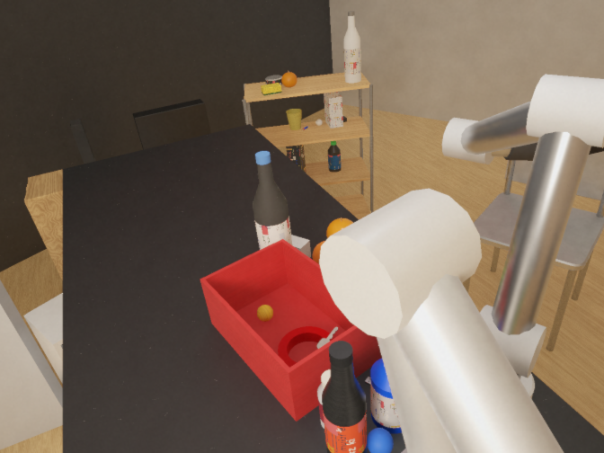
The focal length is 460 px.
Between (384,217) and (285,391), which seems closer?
(384,217)

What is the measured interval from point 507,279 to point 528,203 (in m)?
0.114

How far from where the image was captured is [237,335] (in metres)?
0.834

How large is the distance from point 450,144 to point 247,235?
575 millimetres

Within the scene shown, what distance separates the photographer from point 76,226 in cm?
135.8

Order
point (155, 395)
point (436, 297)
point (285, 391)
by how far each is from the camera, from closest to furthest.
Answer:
point (436, 297), point (285, 391), point (155, 395)

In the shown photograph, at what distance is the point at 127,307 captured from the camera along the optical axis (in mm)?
1025

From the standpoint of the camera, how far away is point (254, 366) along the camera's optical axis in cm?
82.1

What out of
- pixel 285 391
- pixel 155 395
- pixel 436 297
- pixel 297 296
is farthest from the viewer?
pixel 297 296

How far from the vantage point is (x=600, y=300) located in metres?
2.148

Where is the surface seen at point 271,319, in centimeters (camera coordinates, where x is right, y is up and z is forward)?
(-6.3, -19.4, 95.0)

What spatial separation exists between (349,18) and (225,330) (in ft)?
5.317

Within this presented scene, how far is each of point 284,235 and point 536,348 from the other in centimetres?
53.4

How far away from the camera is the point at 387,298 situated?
0.339 meters

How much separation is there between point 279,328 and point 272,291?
4.60 inches

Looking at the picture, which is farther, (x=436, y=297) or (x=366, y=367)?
(x=366, y=367)

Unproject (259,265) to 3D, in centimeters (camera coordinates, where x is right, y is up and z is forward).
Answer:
(-9.1, -8.3, 96.8)

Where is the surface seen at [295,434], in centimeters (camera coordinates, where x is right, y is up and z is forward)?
(-1.1, -33.3, 73.1)

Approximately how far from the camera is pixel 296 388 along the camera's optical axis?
71.3 centimetres

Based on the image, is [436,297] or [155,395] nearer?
[436,297]

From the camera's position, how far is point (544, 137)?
23.59 inches

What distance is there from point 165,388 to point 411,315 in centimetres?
62.9

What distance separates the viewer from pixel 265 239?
3.291ft
